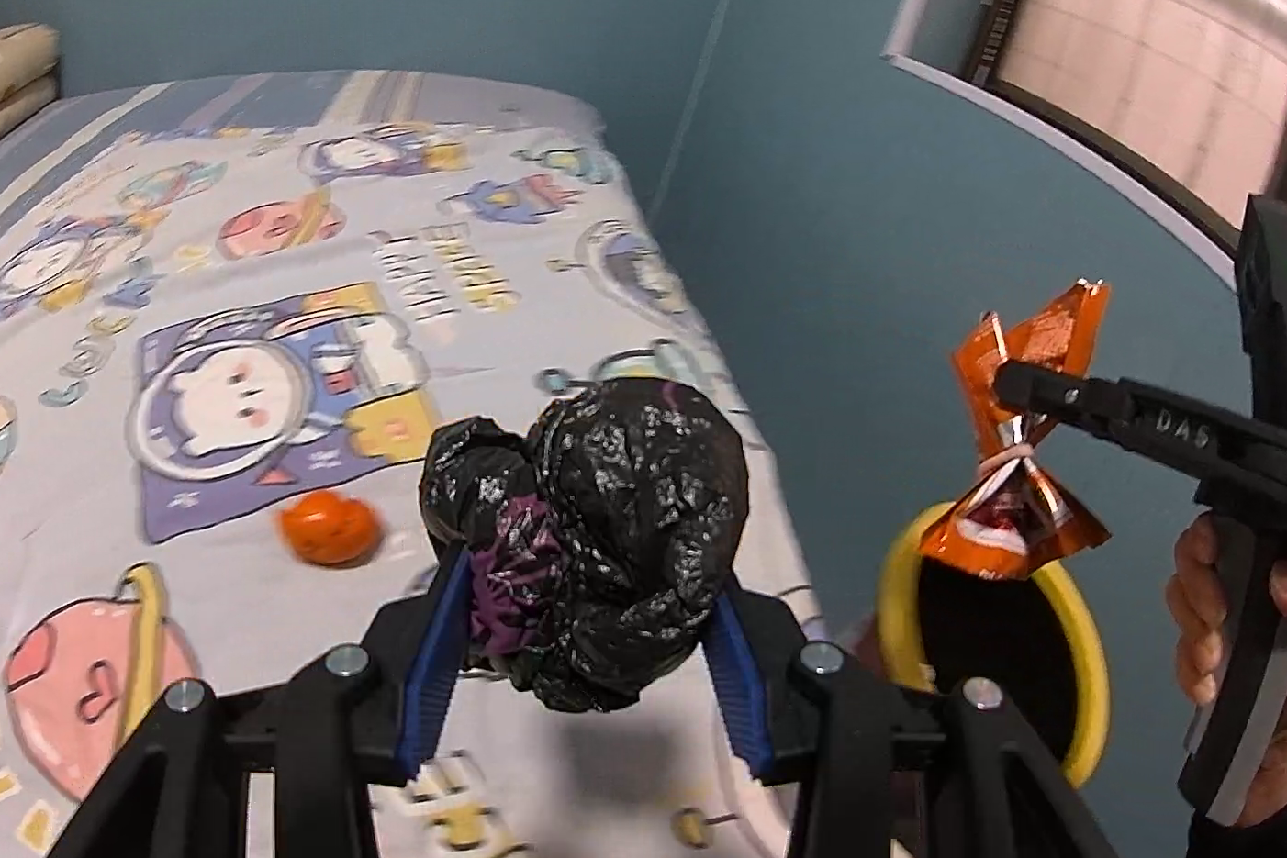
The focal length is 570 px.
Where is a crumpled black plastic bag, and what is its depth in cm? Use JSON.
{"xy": [609, 524], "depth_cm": 10.7}
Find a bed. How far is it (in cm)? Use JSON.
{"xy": [123, 304], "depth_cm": 44.5}
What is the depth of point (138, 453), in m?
0.341
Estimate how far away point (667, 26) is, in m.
1.324
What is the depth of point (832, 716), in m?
0.062
